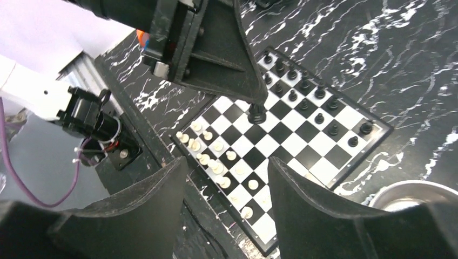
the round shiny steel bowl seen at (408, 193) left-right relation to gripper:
Right
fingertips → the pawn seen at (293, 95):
31 centimeters
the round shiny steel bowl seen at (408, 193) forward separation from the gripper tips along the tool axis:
6 centimeters
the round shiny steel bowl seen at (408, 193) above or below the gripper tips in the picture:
Below
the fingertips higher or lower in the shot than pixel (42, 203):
Higher
